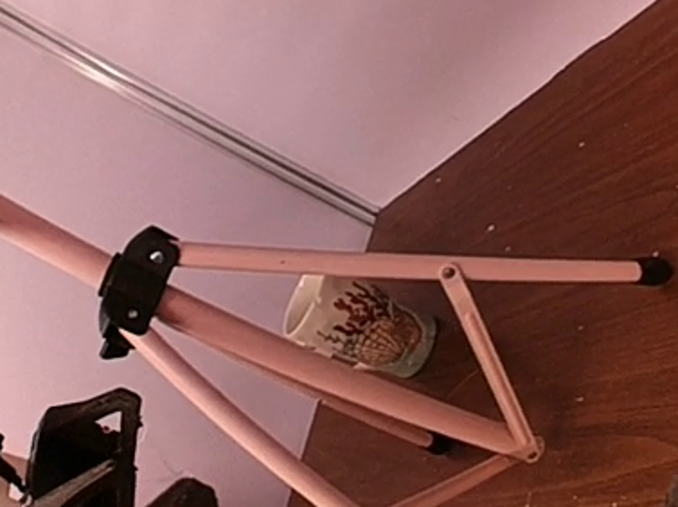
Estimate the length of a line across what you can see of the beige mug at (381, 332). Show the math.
Actual size ≈ 16.2 cm
Edges: (291, 295), (431, 353)
Apparent size = √((431 - 291)² + (353 - 295)²) = 152 px
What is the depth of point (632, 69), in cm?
54.1
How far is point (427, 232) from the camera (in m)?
0.78
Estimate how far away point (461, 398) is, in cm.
52.4
